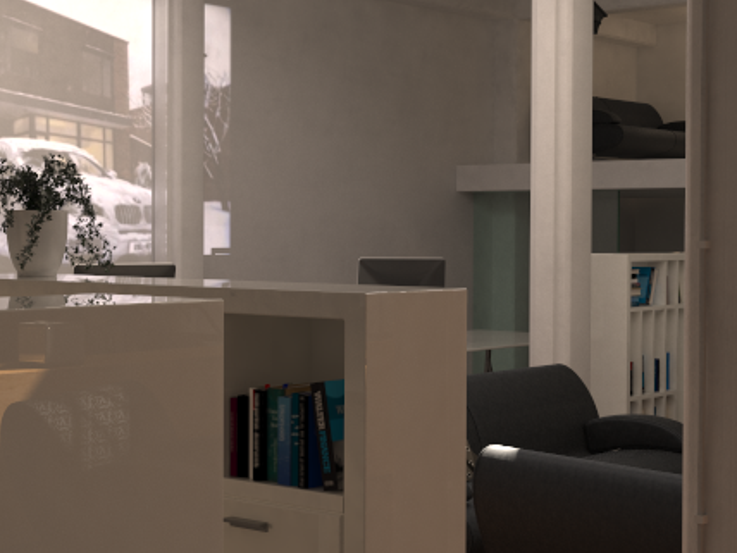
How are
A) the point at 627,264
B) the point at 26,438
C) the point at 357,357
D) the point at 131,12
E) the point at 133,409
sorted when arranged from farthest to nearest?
the point at 131,12
the point at 627,264
the point at 357,357
the point at 133,409
the point at 26,438

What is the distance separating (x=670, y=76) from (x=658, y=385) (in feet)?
34.8

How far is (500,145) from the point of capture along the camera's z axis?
2111 centimetres

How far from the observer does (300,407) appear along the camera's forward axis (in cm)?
493

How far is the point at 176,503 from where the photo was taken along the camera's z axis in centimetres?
412

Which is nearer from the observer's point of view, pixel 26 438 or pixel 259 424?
pixel 26 438

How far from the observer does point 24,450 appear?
146 inches

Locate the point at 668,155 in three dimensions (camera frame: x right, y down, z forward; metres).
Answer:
(4.36, -1.75, 22.28)

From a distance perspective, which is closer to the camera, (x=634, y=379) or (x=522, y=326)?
(x=634, y=379)

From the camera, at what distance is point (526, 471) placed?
6.70 m

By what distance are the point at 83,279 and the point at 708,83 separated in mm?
2412

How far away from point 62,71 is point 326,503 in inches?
439

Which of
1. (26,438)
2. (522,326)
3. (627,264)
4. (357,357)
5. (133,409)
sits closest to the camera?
(26,438)

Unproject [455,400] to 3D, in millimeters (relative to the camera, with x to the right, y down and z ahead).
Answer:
(289, 414, 5116)

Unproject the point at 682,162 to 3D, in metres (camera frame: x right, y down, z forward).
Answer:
(3.76, -1.36, 18.38)

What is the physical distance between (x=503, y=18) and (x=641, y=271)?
7.48 m

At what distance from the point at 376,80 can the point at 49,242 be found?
1329cm

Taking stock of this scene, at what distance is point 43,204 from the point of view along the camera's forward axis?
19.7ft

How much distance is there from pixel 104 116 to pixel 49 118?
723 millimetres

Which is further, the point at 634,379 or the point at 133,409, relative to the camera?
the point at 634,379

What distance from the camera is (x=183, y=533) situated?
4.15 m

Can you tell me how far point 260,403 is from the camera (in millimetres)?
5052

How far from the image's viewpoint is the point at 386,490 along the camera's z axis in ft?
15.9
